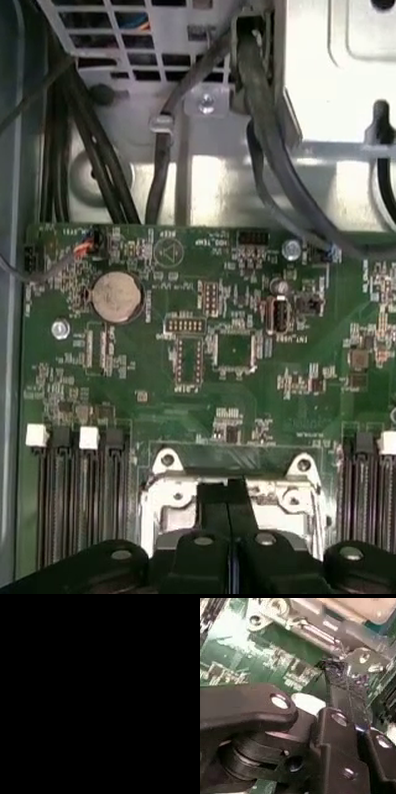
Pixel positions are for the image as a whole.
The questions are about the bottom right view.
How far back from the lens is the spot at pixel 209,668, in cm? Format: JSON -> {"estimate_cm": 19.9}
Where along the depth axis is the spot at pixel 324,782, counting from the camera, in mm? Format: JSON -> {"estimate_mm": 85}
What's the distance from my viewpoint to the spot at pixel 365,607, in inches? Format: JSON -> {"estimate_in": 7.0}
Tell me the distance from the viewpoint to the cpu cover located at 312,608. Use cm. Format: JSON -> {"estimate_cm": 17.9}
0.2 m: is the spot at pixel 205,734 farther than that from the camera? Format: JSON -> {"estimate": false}
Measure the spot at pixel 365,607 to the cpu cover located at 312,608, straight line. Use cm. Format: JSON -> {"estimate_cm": 2.3}
